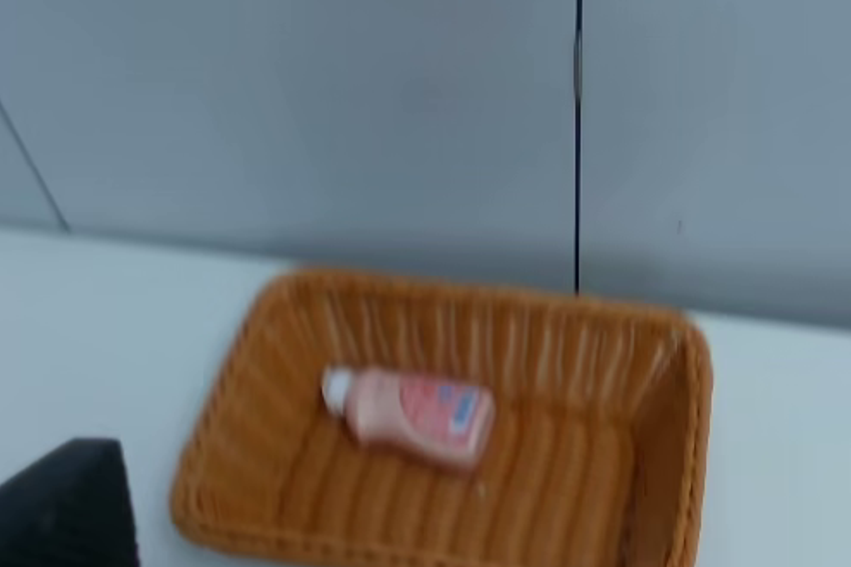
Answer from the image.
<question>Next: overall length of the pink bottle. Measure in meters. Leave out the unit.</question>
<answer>0.113</answer>
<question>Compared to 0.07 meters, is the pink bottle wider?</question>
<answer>nope</answer>
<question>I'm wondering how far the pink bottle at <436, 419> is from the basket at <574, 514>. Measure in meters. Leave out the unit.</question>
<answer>0.104</answer>
